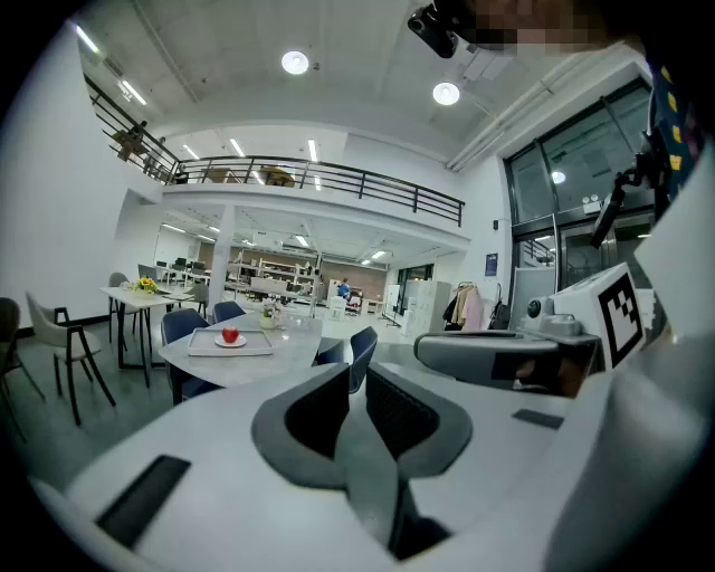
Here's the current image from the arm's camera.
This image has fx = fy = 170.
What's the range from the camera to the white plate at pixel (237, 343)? 66.7 centimetres
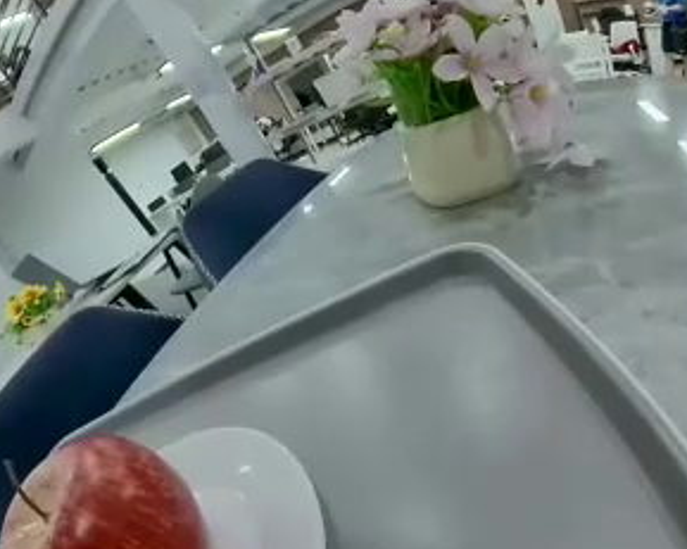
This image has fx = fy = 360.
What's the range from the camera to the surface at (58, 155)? 402.7 centimetres
